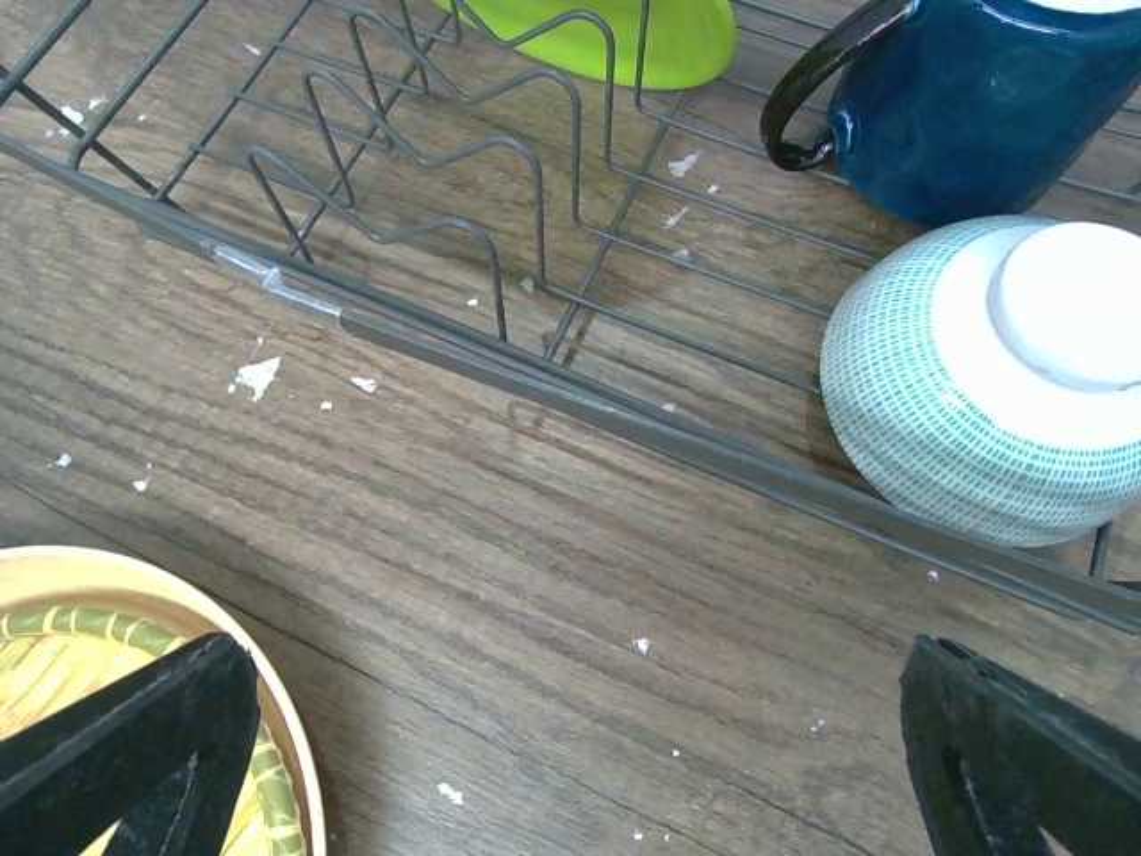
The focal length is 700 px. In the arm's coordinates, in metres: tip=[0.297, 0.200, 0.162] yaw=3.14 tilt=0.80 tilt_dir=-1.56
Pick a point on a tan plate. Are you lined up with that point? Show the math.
Tan plate: pixel (90, 616)
Where the gripper would land if lowered vertically: (584, 685)
Error right in the picture ≈ -0.156 m
Error up in the picture ≈ 0.020 m
Picture right, in the arm's axes = (cos(yaw), sin(yaw)) = (cos(3.14), sin(3.14)) = (-1.000, 0.002)
Picture up, in the arm's axes = (-sin(yaw), cos(yaw)) = (-0.002, -1.000)
Move = error right × picture right + error up × picture up = -0.156 × (-1.000, 0.002) + 0.020 × (-0.002, -1.000) = (0.156, -0.020) m
Target = tip + move = (0.297, 0.200) + (0.156, -0.020) = (0.453, 0.180) m
Length of the move = √(0.156² + (-0.020)²) = 0.157 m
Lined up (within 0.02 m)? 0.157 ≥ 0.02, so no
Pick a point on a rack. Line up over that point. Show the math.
Rack: pixel (311, 236)
Where the gripper would land if lowered vertically: (584, 685)
Error right in the picture ≈ -0.113 m
Error up in the picture ≈ 0.176 m
Picture right, in the arm's axes = (cos(yaw), sin(yaw)) = (cos(3.14), sin(3.14)) = (-1.000, 0.002)
Picture up, in the arm's axes = (-sin(yaw), cos(yaw)) = (-0.002, -1.000)
Move = error right × picture right + error up × picture up = -0.113 × (-1.000, 0.002) + 0.176 × (-0.002, -1.000) = (0.113, -0.176) m
Target = tip + move = (0.297, 0.200) + (0.113, -0.176) = (0.410, 0.024) m
Length of the move = √(0.113² + (-0.176)²) = 0.209 m
Already lined up (within 0.02 m)? 0.209 ≥ 0.02, so no
